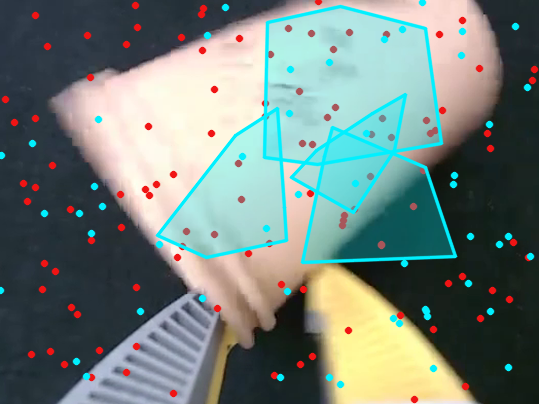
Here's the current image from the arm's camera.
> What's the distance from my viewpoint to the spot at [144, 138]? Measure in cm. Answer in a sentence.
I'd estimate 10.0 cm.
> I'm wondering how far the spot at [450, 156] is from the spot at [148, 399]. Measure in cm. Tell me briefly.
Just about 12.3 cm.
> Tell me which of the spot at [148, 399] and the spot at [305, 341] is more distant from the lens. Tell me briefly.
the spot at [305, 341]
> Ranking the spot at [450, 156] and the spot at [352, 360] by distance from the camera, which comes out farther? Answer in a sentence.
That would be the spot at [450, 156].
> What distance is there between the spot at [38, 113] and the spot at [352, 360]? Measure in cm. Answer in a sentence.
My estimate is 12.5 cm.
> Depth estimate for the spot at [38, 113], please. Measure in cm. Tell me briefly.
15.3 cm.
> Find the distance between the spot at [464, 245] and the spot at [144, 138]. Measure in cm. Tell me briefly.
Estimated: 11.0 cm.
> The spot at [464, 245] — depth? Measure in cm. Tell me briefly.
Maybe 15.5 cm.
